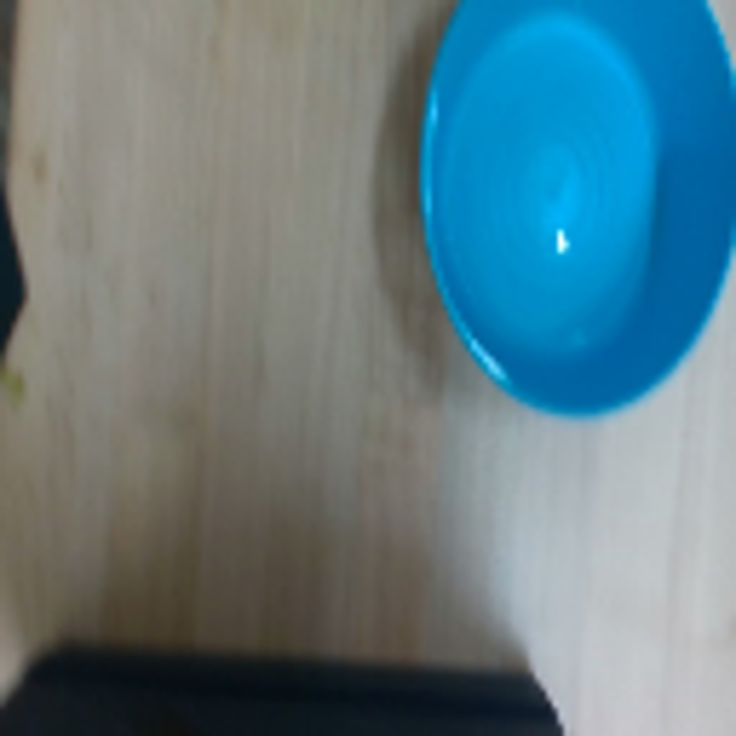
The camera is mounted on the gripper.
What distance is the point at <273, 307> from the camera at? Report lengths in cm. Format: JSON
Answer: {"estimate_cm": 30.0}
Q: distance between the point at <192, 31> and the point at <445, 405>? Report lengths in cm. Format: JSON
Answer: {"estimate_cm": 15.9}
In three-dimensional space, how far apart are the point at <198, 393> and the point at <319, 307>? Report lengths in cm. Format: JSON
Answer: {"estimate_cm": 5.8}
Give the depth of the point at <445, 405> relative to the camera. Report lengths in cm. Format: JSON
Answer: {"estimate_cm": 30.4}
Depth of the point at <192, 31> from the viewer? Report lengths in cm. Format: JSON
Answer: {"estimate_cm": 30.0}
